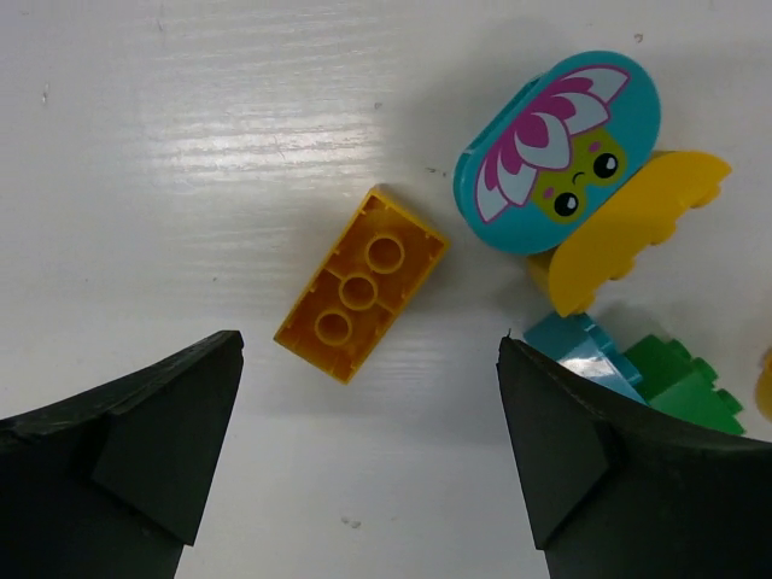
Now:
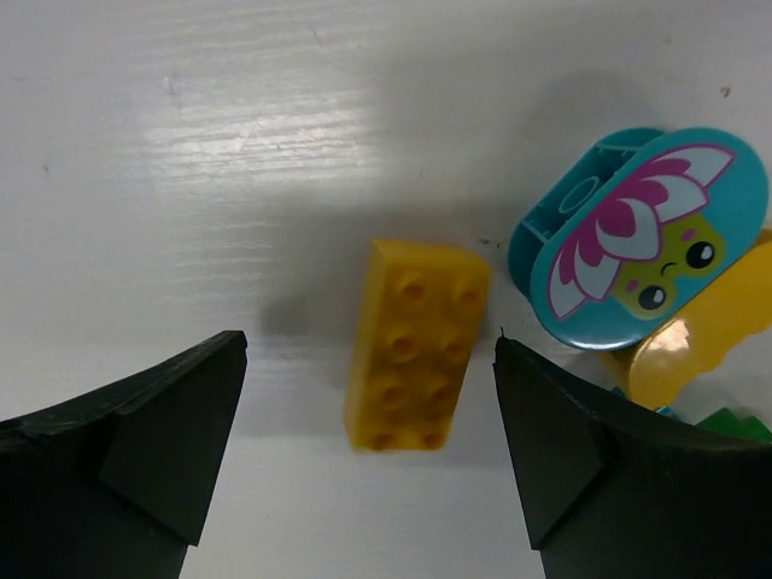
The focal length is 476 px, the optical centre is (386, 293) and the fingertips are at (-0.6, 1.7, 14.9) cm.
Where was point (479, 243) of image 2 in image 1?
[427, 171]
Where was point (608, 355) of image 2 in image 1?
[529, 259]
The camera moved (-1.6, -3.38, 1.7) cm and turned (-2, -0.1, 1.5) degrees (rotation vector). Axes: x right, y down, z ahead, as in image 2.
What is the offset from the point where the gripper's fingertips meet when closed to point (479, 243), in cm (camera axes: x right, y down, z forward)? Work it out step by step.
In image 1: (427, 171)
Lens distortion: small
Corrected for the turn = (427, 171) rotated by (2, 0.1, -1.5) degrees = (425, 152)
Parallax in y = 152 - 243 = -91 px
Pixels from centre = 152 - 293 = -141 px
Depth = (focal length * move down - pixels from centre * move ahead) / parallax = (476 * (-3.38) - (-141) * 1.7) / (-91) = (-1608.88 - (-239.7)) / (-91) = -1369.18 / (-91) = 15.0 cm
Right of the camera = (x - centre x) * depth / focal length = (479 - 386) * 15.0 / 476 = 2.9 cm
Down from the camera = (y - centre y) * depth / focal length = (243 - 293) * 15.0 / 476 = -1.6 cm
From the fingertips = (right, down, depth) - fingertips = (2.9, -1.6, 15.0) - (-0.6, 1.7, 14.9) = (3.5, -3.3, 0.1) cm
If I closed now, would that point be between the fingertips? no
